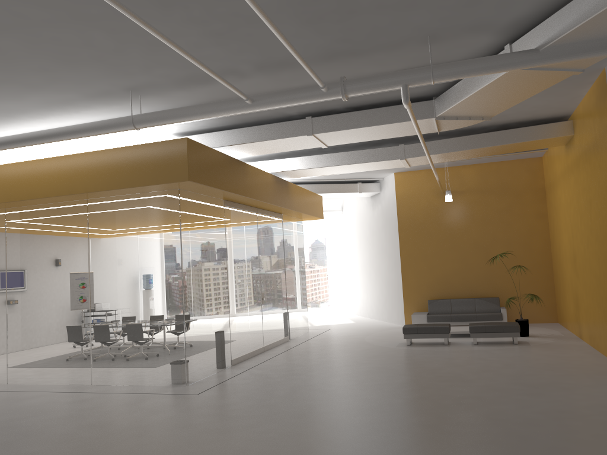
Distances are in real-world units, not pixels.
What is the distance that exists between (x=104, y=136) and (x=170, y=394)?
4923mm

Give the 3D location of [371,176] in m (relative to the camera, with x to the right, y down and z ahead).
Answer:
(2.09, -1.55, 16.02)

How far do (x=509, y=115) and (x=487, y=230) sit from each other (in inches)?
208

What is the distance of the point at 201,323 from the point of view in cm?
928

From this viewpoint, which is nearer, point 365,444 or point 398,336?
point 365,444

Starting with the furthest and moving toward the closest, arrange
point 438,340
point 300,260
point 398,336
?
point 300,260 > point 398,336 > point 438,340

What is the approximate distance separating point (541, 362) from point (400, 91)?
202 inches

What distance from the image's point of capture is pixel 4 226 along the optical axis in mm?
9982

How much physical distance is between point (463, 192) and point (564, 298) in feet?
12.8

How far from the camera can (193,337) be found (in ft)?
29.4

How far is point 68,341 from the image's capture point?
9388mm

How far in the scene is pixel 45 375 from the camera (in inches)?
374

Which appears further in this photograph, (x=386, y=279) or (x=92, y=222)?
(x=386, y=279)

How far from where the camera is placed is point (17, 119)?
858 centimetres

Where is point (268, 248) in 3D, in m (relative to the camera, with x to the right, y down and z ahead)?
(-0.84, 0.51, 12.70)

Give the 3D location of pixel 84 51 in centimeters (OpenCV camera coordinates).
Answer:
(-257, -207, 618)

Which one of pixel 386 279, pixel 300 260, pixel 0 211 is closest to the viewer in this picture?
pixel 0 211

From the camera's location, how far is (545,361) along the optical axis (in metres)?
8.96

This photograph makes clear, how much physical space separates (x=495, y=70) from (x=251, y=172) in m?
5.70

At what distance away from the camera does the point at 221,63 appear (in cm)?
677

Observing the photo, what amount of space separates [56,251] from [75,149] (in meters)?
2.18

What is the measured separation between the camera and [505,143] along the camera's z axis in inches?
414

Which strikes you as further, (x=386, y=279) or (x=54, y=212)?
(x=386, y=279)
